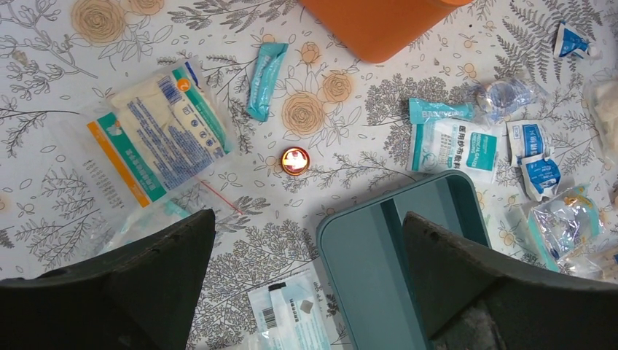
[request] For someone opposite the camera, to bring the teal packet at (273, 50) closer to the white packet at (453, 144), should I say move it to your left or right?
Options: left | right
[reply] left
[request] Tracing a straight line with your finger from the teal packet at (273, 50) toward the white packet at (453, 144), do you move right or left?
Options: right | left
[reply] right
